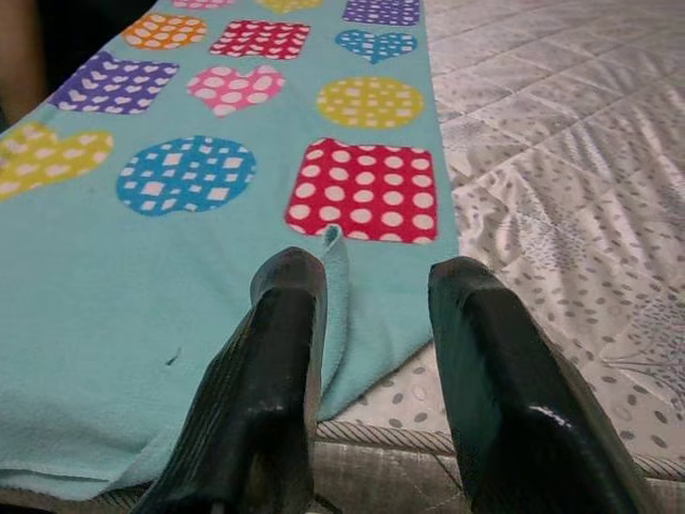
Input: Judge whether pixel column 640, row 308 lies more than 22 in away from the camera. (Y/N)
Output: N.
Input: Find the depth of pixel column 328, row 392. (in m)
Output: About 0.271 m.
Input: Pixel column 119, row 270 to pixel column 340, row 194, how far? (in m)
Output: About 0.201 m.
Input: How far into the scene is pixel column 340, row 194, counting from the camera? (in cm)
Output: About 41.8 cm.
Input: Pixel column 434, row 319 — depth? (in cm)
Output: About 10.1 cm.
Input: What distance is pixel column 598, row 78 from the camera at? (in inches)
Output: About 24.1 in.
